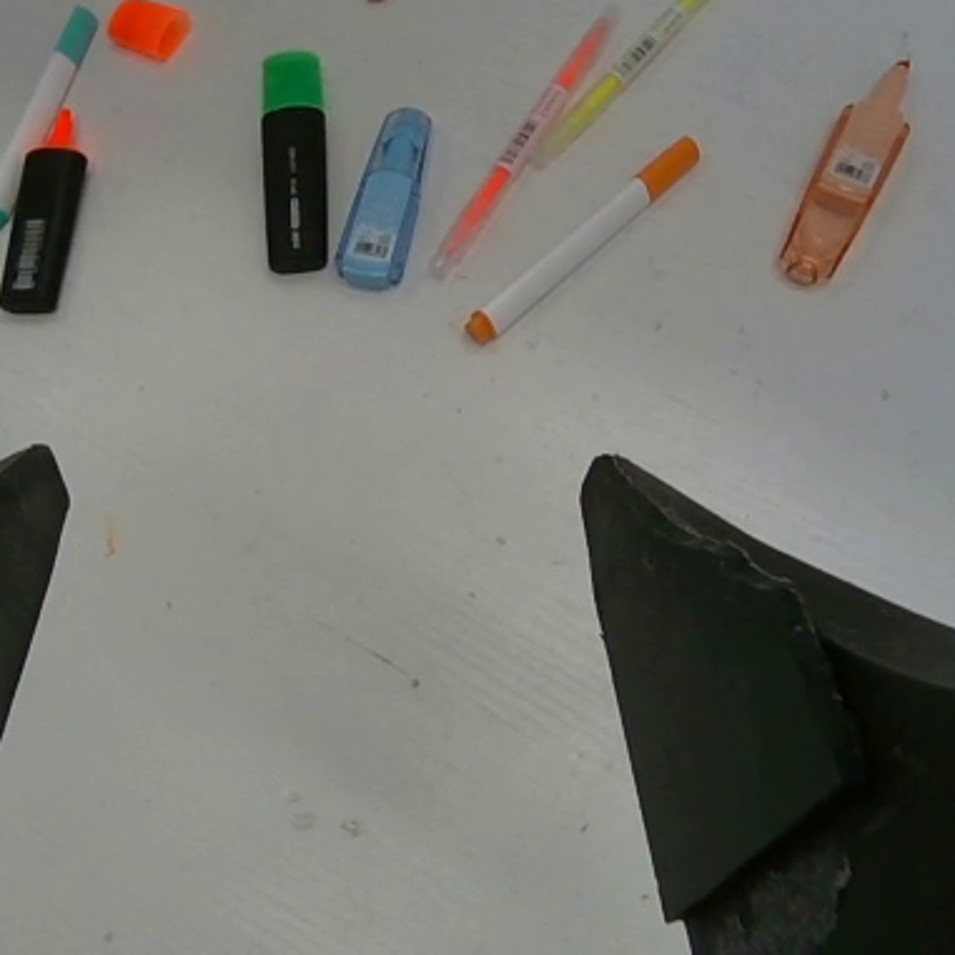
the blue highlighter seen at x=382, y=196 grip opening: 0.03 meters.
the orange-black highlighter seen at x=43, y=216 z-depth: 0.41 meters.
the blue highlighter seen at x=382, y=196 z distance from camera: 0.39 meters.
est. distance the green highlighter seen at x=289, y=159 to the orange-black highlighter seen at x=43, y=216: 0.11 meters.
